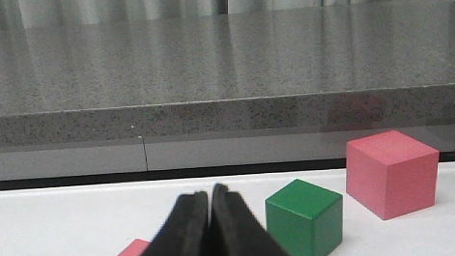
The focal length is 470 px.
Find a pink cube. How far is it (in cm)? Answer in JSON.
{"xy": [391, 166], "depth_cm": 43.9}
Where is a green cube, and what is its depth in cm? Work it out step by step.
Pixel: (302, 212)
Edges: (280, 189), (336, 245)
Span in the image = sqrt((336 - 280)^2 + (245 - 189)^2) = 79 px
Actual span ≈ 6.9 cm
Depth = focal length * actual span / span in the image = 470 * 6.9 / 79 = 41.1 cm
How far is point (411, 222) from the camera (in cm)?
45.2
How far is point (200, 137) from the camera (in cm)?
55.2
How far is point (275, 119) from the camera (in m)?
0.537
